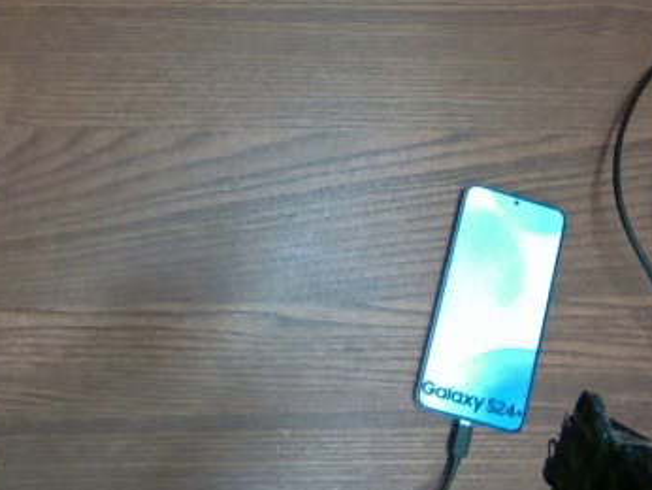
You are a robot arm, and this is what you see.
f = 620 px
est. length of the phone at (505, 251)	15.6 cm
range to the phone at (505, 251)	42.3 cm
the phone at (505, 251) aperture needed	7.3 cm
